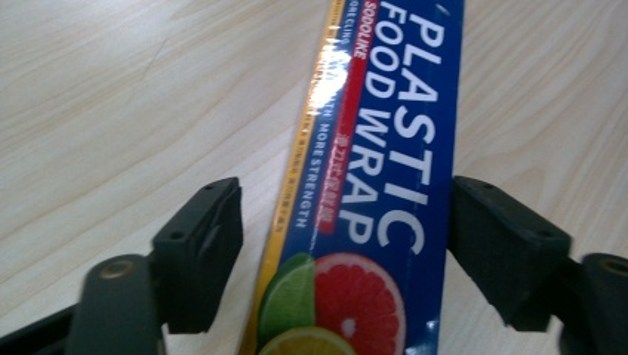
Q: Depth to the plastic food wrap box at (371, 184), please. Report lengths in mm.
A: about 92 mm
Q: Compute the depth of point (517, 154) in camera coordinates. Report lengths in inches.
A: about 6.6 in
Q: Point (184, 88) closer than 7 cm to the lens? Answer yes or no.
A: no
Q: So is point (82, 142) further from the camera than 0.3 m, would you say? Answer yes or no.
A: no
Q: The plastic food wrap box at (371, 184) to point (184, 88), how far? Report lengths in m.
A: about 0.105 m
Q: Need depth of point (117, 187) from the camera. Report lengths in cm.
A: about 13.0 cm
